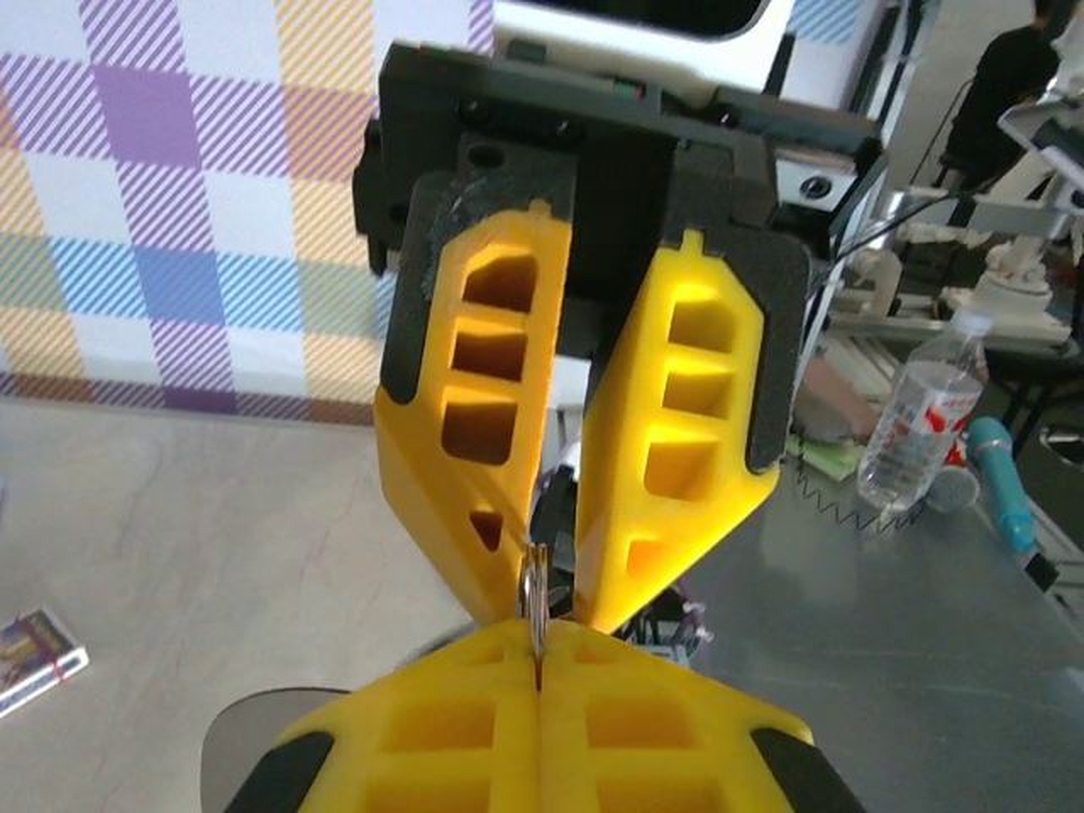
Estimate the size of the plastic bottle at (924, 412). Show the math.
Real size ≈ 22.2 cm
Endpoints: (878, 506), (974, 314)
Apparent size = √((974 - 878)² + (506 - 314)²) = 215 px
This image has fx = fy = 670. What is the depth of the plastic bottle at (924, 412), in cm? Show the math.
Distance from the camera = focal length × real size / apparent size = 670 × 22.2 / 215 = 69.2 cm
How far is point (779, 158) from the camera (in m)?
0.13
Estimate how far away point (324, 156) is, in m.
0.67
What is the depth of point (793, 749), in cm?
6.1
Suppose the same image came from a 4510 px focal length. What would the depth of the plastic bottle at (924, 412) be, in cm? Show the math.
Distance from the camera = focal length × real size / apparent size = 4510 × 22.2 / 215 = 465.7 cm
